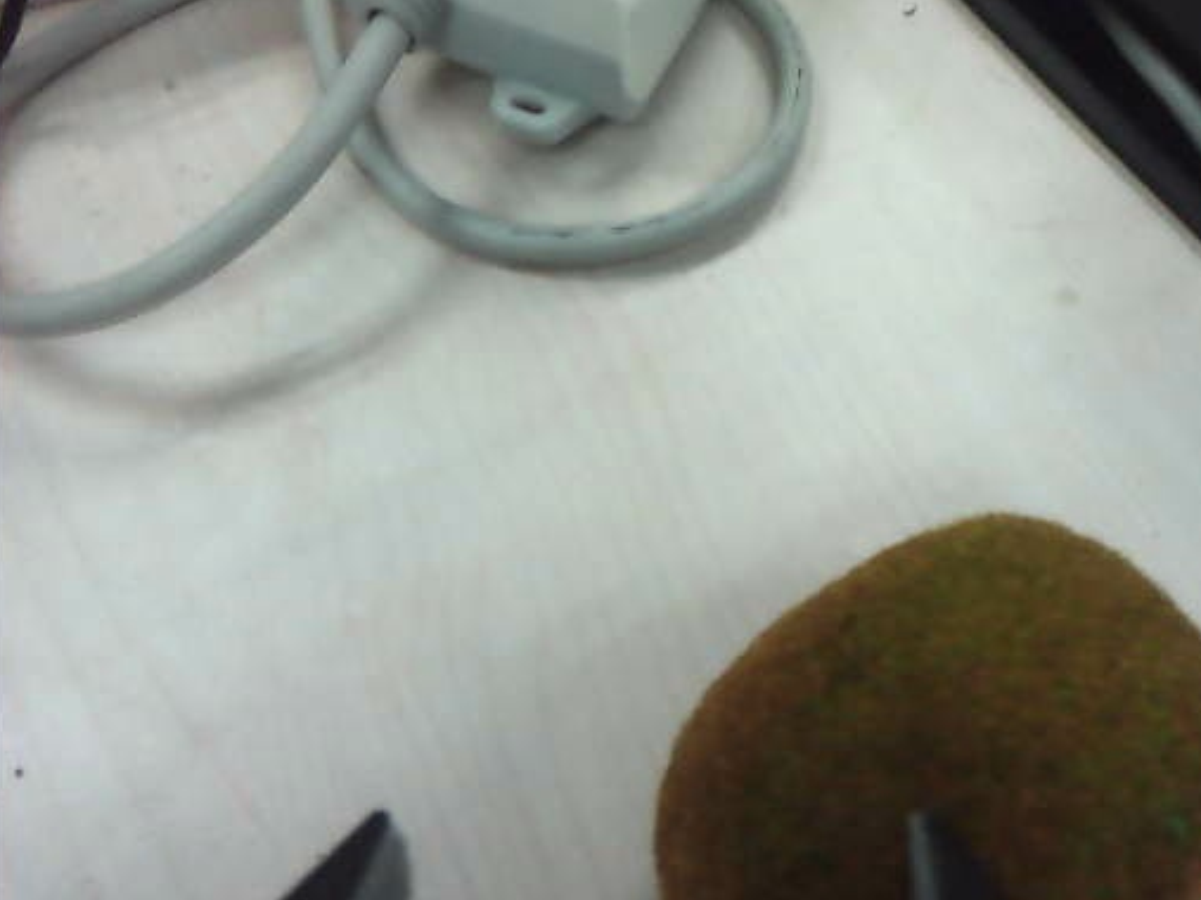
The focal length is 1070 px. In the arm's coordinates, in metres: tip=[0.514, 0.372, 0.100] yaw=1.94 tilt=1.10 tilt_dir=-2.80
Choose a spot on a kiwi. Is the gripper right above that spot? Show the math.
Kiwi: at (958, 778)
Going straight down, the gripper lands at: (658, 847)
Gap right in the image ≈ 0.028 m
Gap up in the image ≈ 0.005 m
Image right, in the arm's axes = (cos(yaw), sin(yaw)) = (cos(1.94), sin(1.94)) = (-0.361, 0.933)
Image up, in the arm's axes = (-sin(yaw), cos(yaw)) = (-0.933, -0.361)
Move = gap right · image right + gap up · image up = 0.028 · (-0.361, 0.933) + 0.005 · (-0.933, -0.361) = (-0.015, 0.024) m
Goal = tip + move = (0.514, 0.372) + (-0.015, 0.024) = (0.499, 0.396) m
Length of the move = √((-0.015)² + 0.024²) = 0.028 m
Lined up (within 0.02 m)? 0.028 ≥ 0.02, so no
